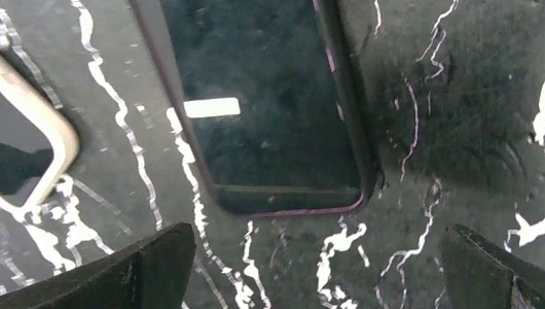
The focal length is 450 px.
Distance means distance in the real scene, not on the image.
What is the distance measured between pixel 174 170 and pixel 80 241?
9.6 centimetres

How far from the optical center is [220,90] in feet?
0.591

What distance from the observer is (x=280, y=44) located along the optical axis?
0.161m

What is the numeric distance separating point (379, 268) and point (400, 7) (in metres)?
0.113

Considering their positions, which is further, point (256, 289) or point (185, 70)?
point (256, 289)

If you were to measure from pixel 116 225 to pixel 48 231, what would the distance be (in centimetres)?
5.5

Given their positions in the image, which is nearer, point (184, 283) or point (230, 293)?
point (184, 283)

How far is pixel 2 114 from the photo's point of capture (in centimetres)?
23.5

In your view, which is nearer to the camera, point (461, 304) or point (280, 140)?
point (461, 304)

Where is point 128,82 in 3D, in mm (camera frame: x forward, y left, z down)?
(209, 62, -31)

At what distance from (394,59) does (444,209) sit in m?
0.064

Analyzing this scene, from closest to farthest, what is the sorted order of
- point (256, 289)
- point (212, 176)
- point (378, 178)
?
point (378, 178)
point (212, 176)
point (256, 289)

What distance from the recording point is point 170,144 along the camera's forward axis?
0.216 metres

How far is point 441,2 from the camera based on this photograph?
0.464ft

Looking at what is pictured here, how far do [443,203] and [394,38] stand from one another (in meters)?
0.068

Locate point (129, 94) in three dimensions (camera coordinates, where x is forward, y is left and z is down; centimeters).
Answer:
(21.2, 6.3, -2.7)

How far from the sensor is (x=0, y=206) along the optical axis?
26.9cm

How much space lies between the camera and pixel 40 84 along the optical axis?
23.1 cm

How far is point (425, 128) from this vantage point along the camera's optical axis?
161 millimetres

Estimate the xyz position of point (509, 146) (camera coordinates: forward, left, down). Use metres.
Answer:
(0.151, -0.085, -0.003)

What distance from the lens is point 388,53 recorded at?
0.156 metres

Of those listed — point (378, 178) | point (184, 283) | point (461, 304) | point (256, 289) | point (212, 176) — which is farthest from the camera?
point (256, 289)

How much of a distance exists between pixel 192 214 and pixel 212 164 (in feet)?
0.147
